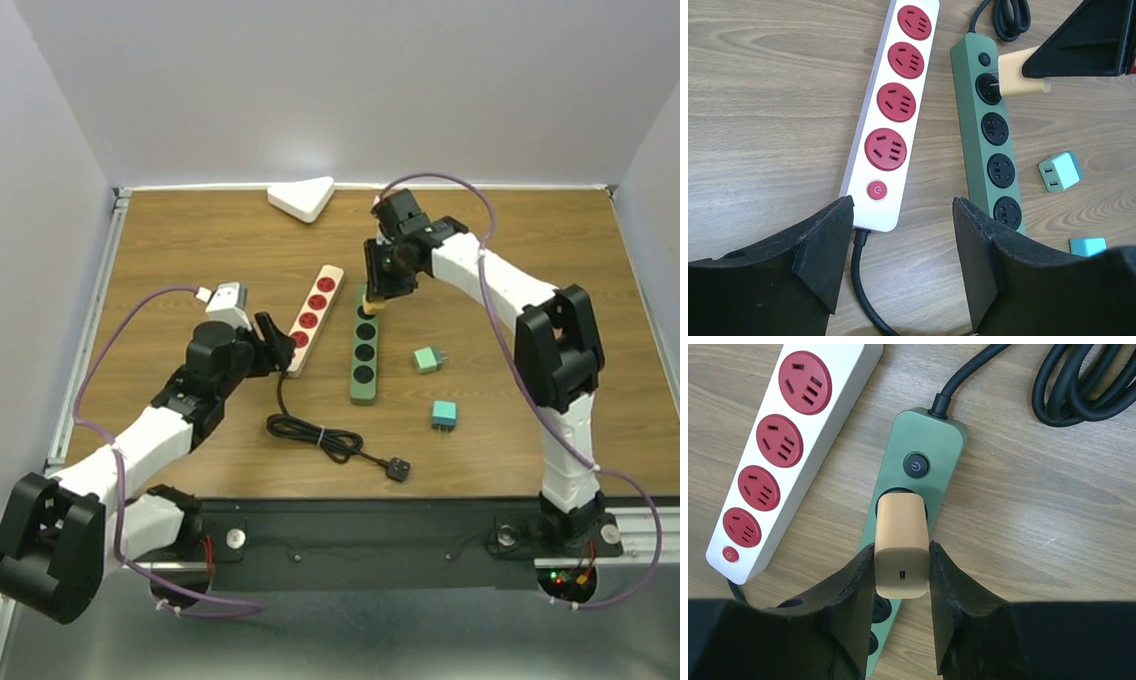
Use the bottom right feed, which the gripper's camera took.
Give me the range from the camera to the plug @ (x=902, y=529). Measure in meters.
0.135
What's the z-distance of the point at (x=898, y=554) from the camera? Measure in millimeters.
127
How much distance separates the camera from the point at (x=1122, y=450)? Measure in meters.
0.167
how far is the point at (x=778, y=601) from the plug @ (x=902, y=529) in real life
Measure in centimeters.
23.5
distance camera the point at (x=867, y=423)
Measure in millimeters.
201
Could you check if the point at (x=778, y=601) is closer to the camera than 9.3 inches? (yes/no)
no
